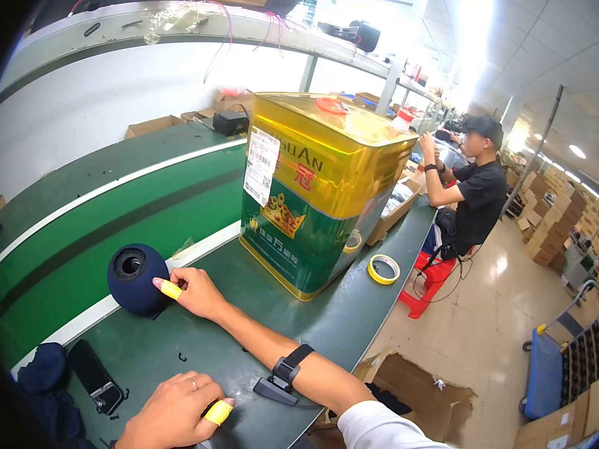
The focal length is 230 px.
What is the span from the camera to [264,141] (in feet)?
1.137

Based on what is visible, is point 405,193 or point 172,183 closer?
point 172,183

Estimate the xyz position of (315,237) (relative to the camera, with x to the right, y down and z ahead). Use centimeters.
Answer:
(2.4, 1.9, 35.4)

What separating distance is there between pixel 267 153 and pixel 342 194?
14.4 cm

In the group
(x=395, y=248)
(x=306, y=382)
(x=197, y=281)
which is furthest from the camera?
(x=395, y=248)

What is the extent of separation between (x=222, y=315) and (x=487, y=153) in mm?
1232

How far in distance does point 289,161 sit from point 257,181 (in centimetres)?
9.4

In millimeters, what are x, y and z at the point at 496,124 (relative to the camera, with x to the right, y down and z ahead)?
(978, -503, 751)

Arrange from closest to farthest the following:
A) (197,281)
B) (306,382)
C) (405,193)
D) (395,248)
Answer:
(306,382) → (197,281) → (395,248) → (405,193)

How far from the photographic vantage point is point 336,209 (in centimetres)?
31.4

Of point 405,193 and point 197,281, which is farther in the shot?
point 405,193

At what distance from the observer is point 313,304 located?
0.477m

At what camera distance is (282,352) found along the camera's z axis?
0.317 m

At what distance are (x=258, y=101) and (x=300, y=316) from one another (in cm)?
41.0

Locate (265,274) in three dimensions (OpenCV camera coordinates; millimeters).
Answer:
(-77, 113, 508)

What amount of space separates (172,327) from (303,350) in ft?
0.824

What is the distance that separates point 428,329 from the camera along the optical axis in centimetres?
129.2

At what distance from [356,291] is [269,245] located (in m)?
0.233

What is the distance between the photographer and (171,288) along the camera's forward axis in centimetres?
34.4

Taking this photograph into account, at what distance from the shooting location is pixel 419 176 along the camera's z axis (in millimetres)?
1159

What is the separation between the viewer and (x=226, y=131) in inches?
40.61

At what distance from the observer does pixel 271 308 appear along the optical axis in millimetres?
455

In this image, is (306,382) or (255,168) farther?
(255,168)
